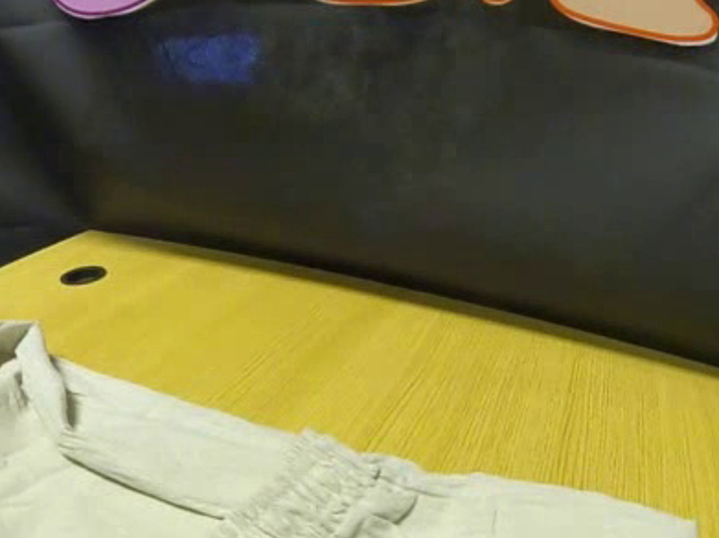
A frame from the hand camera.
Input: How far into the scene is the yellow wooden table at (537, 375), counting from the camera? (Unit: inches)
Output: 19.7
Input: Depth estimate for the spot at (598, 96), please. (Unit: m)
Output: 0.479
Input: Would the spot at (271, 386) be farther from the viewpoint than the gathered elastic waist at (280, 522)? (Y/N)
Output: Y
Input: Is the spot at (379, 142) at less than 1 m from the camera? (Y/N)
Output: Y
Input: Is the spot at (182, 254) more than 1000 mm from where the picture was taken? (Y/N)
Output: N
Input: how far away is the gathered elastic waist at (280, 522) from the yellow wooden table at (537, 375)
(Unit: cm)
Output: 32.0
